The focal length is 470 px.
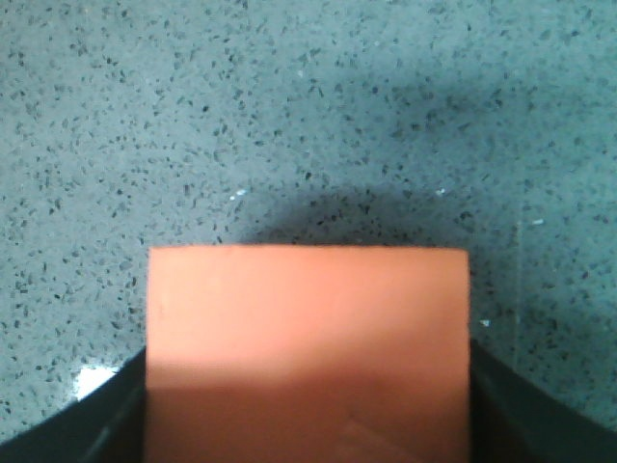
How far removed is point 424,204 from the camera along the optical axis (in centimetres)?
15.9

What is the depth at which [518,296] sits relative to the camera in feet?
0.508

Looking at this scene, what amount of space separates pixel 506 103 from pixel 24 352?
0.597 feet

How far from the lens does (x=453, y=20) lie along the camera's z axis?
16.6 cm

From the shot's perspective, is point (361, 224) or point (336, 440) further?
point (361, 224)

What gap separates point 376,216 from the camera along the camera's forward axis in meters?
0.159

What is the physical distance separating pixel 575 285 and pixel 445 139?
0.063 metres

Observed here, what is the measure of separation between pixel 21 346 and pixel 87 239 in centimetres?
4.1

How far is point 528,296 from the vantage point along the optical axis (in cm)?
15.5

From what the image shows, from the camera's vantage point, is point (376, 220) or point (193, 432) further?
point (376, 220)

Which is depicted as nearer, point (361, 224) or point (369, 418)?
point (369, 418)

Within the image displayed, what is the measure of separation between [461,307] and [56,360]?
0.137m

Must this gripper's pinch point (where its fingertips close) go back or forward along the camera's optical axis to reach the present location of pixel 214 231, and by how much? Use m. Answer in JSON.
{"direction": "forward", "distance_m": 0.045}

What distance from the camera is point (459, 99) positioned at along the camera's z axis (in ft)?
0.534

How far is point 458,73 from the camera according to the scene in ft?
0.538

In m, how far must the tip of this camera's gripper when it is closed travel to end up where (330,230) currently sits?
0.052

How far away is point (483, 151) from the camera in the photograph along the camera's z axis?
16.1 centimetres

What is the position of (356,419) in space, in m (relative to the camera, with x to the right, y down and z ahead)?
(0.008, 0.033, 0.079)

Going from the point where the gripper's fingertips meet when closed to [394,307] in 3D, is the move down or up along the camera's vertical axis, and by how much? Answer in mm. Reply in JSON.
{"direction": "up", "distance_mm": 17}

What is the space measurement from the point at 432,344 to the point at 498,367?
14 millimetres

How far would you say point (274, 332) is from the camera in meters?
0.081

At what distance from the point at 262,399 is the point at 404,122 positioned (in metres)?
0.113

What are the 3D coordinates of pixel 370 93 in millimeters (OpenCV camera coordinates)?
(23, -44, 164)

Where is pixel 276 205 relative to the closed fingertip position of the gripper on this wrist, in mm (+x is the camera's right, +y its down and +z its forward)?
(-13, -37, 45)

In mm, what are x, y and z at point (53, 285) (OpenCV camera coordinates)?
(-85, 22, 161)
